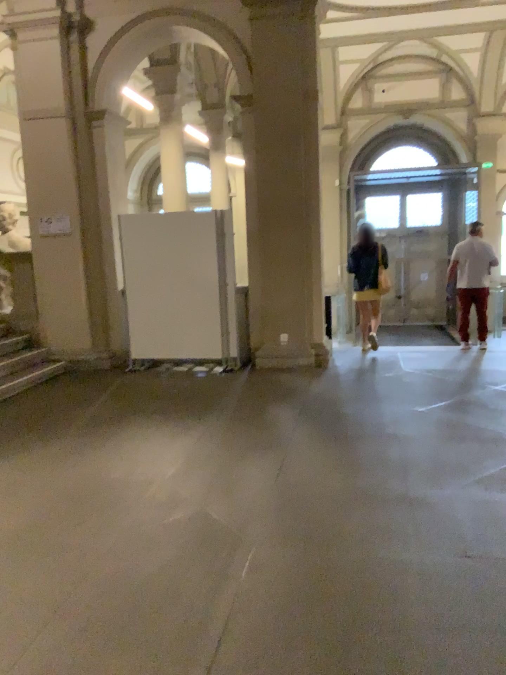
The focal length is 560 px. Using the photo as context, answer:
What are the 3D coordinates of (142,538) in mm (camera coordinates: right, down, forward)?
(-586, 1061, 2949)

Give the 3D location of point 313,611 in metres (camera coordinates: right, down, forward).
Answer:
(0.24, 1.13, 2.30)

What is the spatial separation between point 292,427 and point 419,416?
3.51 feet

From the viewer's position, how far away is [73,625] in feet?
7.49

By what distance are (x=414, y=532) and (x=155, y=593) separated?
4.34 ft

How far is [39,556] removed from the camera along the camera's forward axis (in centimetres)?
280

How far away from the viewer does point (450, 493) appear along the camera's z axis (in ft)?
10.8

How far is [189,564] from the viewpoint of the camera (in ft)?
8.82

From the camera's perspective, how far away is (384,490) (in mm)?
3381

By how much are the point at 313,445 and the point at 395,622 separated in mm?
2002

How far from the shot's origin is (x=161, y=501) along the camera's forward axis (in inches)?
133

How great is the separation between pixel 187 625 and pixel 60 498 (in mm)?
1528

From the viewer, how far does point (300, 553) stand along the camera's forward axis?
108 inches

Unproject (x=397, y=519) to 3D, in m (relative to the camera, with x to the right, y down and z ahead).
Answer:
(0.77, 0.99, 3.02)

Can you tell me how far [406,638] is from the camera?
213cm

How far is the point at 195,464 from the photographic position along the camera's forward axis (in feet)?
12.9
